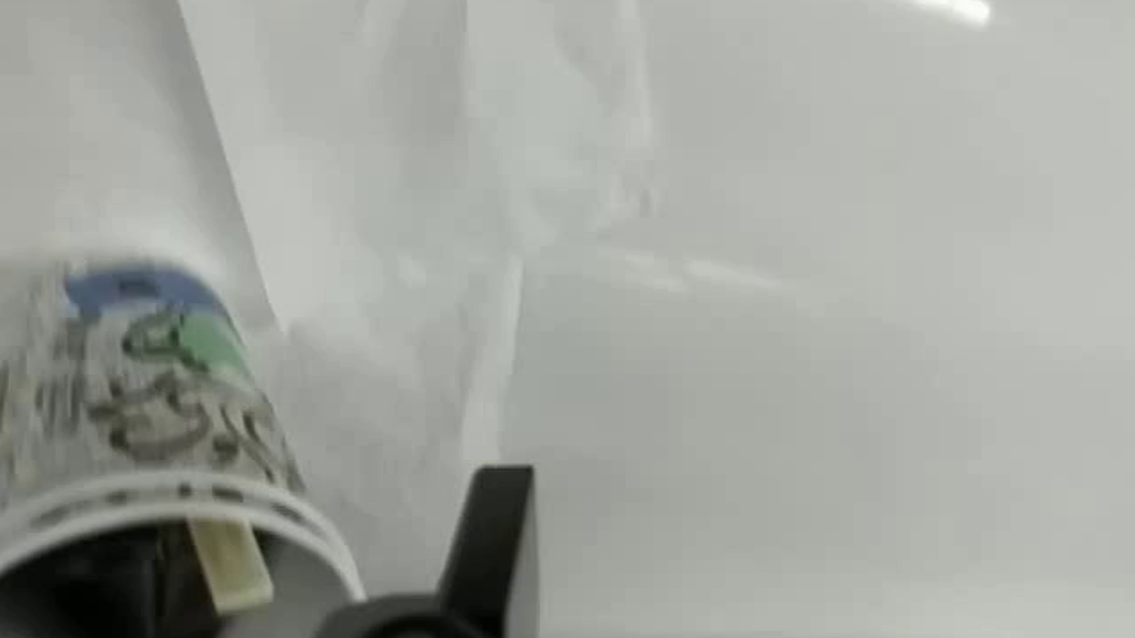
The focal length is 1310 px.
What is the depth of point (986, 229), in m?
0.463
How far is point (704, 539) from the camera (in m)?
0.506
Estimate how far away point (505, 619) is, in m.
0.127
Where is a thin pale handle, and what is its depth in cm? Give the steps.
Location: (230, 564)
Endpoints: (217, 518), (248, 611)
Apparent span = sqrt((248 - 217)**2 + (611 - 518)**2) = 98 px
Actual span ~ 1.9 cm
Distance = focal length * actual span / apparent span = 1310 * 1.9 / 98 = 25.4 cm
